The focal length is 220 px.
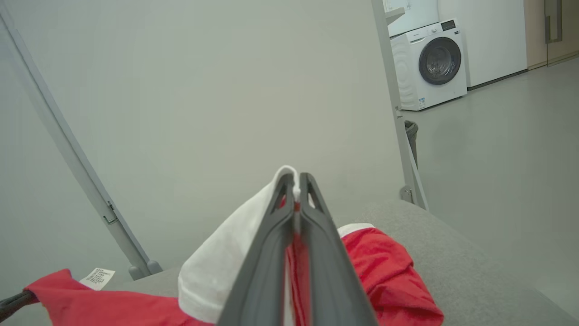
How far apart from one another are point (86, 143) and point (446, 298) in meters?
0.900

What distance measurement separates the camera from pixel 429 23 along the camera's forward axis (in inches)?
85.56

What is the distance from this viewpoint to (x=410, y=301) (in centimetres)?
19.9

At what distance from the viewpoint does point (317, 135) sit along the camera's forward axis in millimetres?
648

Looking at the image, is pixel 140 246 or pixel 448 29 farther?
pixel 448 29

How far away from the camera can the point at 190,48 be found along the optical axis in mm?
579

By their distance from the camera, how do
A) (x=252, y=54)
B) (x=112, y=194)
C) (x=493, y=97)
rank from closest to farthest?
(x=252, y=54)
(x=112, y=194)
(x=493, y=97)

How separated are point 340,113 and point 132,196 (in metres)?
0.689

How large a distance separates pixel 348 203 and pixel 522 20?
9.782ft

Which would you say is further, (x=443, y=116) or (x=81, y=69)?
(x=443, y=116)

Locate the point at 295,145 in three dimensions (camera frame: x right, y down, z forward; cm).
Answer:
(1.9, -5.1, 65.5)

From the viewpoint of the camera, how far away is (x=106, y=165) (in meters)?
0.668

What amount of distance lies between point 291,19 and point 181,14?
280 millimetres

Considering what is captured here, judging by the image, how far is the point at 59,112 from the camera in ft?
2.030

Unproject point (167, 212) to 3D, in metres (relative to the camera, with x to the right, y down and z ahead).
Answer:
(-0.391, 0.162, 0.716)

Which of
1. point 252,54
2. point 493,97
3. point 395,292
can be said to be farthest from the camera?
point 493,97

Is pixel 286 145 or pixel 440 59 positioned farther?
pixel 440 59

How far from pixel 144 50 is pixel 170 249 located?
62.3 centimetres

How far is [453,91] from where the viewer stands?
2.320 meters

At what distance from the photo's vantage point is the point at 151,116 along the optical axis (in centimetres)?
62.8

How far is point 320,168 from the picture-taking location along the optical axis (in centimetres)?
67.7

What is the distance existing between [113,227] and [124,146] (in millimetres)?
288

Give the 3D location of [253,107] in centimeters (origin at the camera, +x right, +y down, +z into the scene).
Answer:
(-9.9, -15.4, 62.3)
